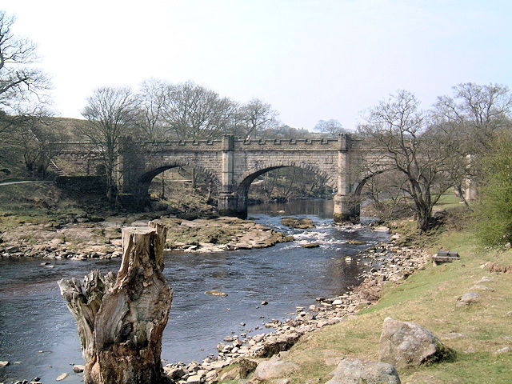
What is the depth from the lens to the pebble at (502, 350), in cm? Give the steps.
Edges: (495, 352), (511, 348)
Actual span across the view: about 30.3 cm
Apparent span = sqrt((511 - 495)^2 + (352 - 348)^2) = 16 px
Focal length: about 490 px
Distance = focal length * actual span / apparent span = 490 * 30.3 / 16 = 927.9 cm
